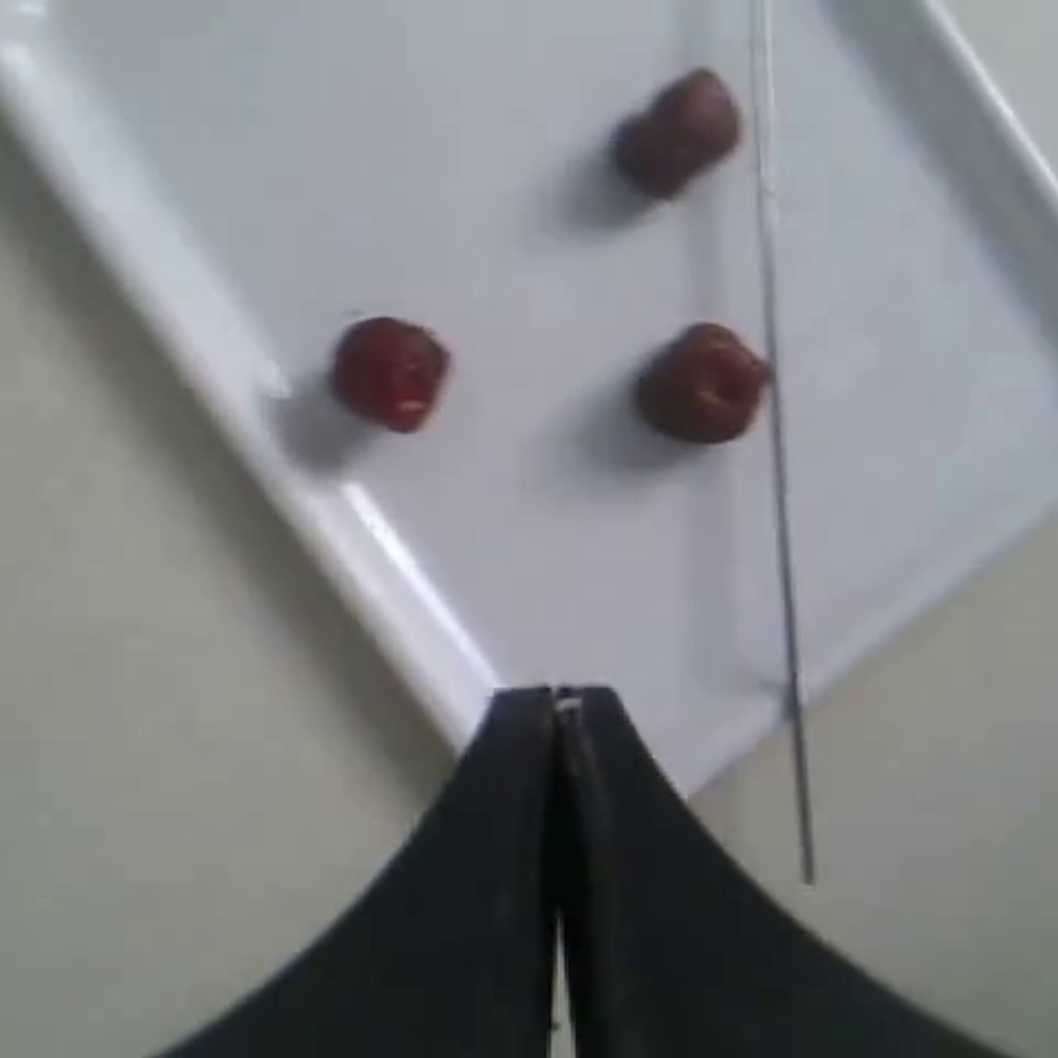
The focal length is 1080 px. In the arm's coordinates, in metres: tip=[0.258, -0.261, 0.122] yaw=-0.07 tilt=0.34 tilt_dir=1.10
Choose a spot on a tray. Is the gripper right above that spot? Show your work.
Tray: at (289, 170)
Going straight down, the gripper lands at: (469, 587)
Offset right in the image ≈ -0.041 m
Offset up in the image ≈ 0.095 m
Image right, in the arm's axes = (cos(yaw), sin(yaw)) = (cos(-0.07), sin(-0.07)) = (0.998, -0.070)
Image up, in the arm's axes = (-sin(yaw), cos(yaw)) = (0.070, 0.998)
Move = offset right × image right + offset up × image up = -0.041 × (0.998, -0.070) + 0.095 × (0.070, 0.998) = (-0.034, 0.098) m
New position = tip + move = (0.258, -0.261) + (-0.034, 0.098) = (0.224, -0.163) m
Distance to move = √((-0.034)² + 0.098²) = 0.104 m
Lined up (within 0.02 m)? 0.104 ≥ 0.02, so no
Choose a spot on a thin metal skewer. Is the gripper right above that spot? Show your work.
Thin metal skewer: at (763, 49)
Going straight down, the gripper lands at: (469, 587)
Offset right in the image ≈ 0.071 m
Offset up in the image ≈ 0.128 m
Image right, in the arm's axes = (cos(yaw), sin(yaw)) = (cos(-0.07), sin(-0.07)) = (0.998, -0.070)
Image up, in the arm's axes = (-sin(yaw), cos(yaw)) = (0.070, 0.998)
Move = offset right × image right + offset up × image up = 0.071 × (0.998, -0.070) + 0.128 × (0.070, 0.998) = (0.080, 0.123) m
New position = tip + move = (0.258, -0.261) + (0.080, 0.123) = (0.338, -0.138) m
Distance to move = √(0.080² + 0.123²) = 0.147 m
Lined up (within 0.02 m)? 0.147 ≥ 0.02, so no
